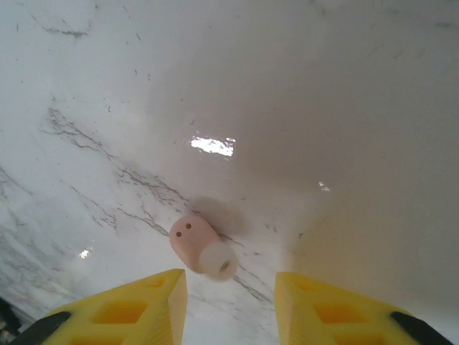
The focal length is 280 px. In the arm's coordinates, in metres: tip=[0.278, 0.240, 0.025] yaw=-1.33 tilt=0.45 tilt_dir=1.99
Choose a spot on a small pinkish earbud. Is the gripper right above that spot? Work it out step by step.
Small pinkish earbud: pixel (196, 244)
Going straight down, the gripper lands at: (246, 256)
Gap right in the image ≈ -0.013 m
Gap up in the image ≈ 0.011 m
Image right, in the arm's axes = (cos(yaw), sin(yaw)) = (cos(-1.33), sin(-1.33)) = (0.238, -0.971)
Image up, in the arm's axes = (-sin(yaw), cos(yaw)) = (0.971, 0.238)
Move = gap right × image right + gap up × image up = -0.013 × (0.238, -0.971) + 0.011 × (0.971, 0.238) = (0.008, 0.015) m
New position = tip + move = (0.278, 0.240) + (0.008, 0.015) = (0.286, 0.255) m
Distance to move = √(0.008² + 0.015²) = 0.017 m
Lined up (within 0.02 m)? 0.017 < 0.02, so yes
